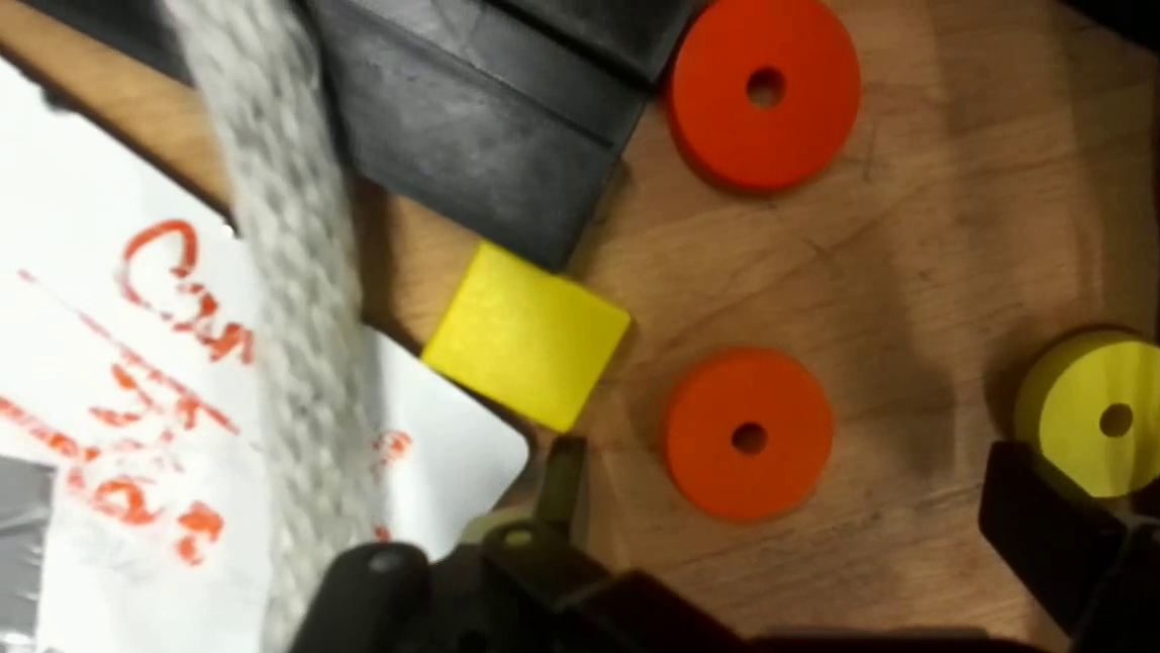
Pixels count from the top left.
Quick one: depth of the orange disc at pixel <748, 415>? Answer: ~0.150 metres
What's the actual width across the orange disc at pixel <748, 415>? Answer: ~0.035 metres
What's the minimum gripper opening that fits around the square yellow block at pixel <527, 337>? Answer: ~0.031 metres
What is the distance between the camera and the square yellow block at pixel <527, 337>? Answer: ~0.141 metres
